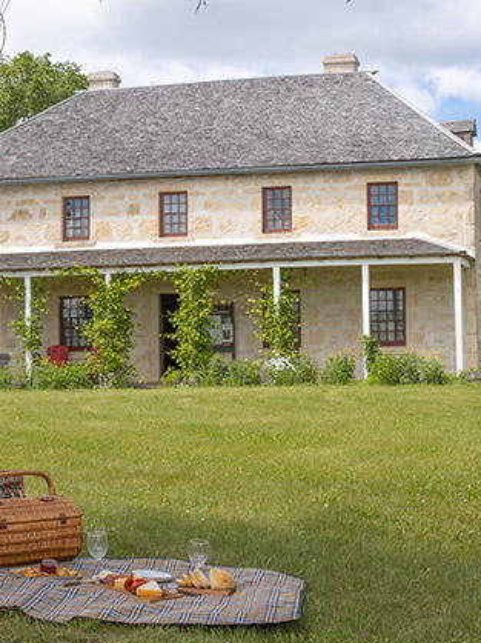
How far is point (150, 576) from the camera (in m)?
5.211
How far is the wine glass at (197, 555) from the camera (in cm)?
525.4
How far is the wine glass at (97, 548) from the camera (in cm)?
550.0
